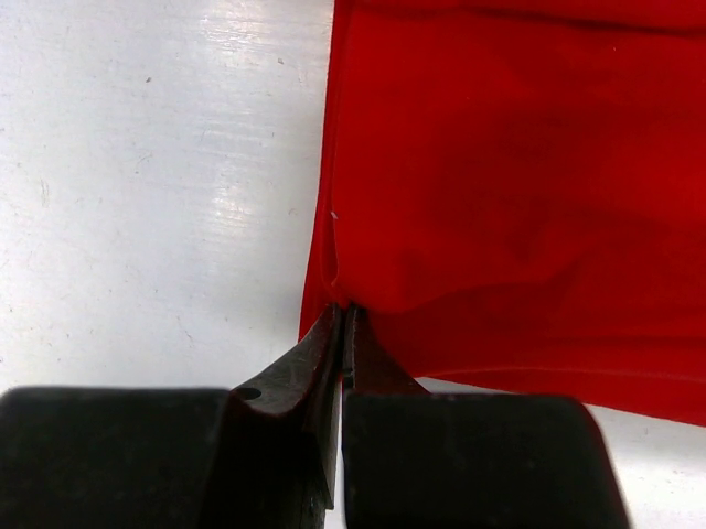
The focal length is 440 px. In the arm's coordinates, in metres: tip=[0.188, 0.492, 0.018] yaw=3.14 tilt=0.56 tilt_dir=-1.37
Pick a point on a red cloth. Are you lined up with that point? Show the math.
Red cloth: at (511, 214)
Where the gripper would land: (346, 316)
Gap right in the picture ≈ 0.051 m
Gap up in the picture ≈ 0.037 m
Picture right, in the arm's axes = (cos(yaw), sin(yaw)) = (cos(3.14), sin(3.14)) = (-1.000, 0.002)
Picture up, in the arm's axes = (-sin(yaw), cos(yaw)) = (-0.002, -1.000)
Move = gap right × picture right + gap up × picture up = 0.051 × (-1.000, 0.002) + 0.037 × (-0.002, -1.000) = (-0.051, -0.037) m
Goal = tip + move = (0.188, 0.492) + (-0.051, -0.037) = (0.137, 0.455) m
Length of the move = √((-0.051)² + (-0.037)²) = 0.063 m
Lined up (within 0.02 m)? 0.063 ≥ 0.02, so no
